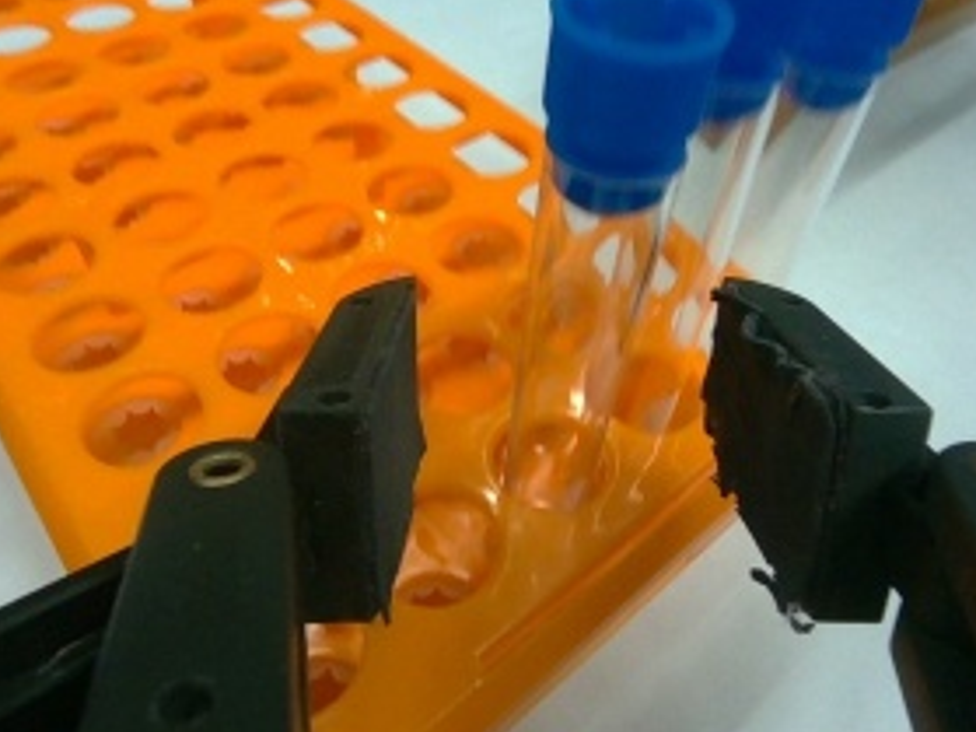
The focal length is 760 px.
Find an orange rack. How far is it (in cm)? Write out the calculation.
Position in the image: (173, 152)
Edge pixels: (21, 472), (521, 119)
Size in pixels = √((521 − 21)² + (472 − 119)²) = 612 px
Real size ≈ 12.4 cm
Distance from the camera = focal length × real size ÷ size in pixels = 760 × 12.4 ÷ 612 = 15.4 cm
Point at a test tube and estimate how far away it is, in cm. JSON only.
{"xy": [641, 26], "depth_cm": 7.0}
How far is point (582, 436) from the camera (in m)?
0.107
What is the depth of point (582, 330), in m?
0.093
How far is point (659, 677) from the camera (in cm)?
14.3
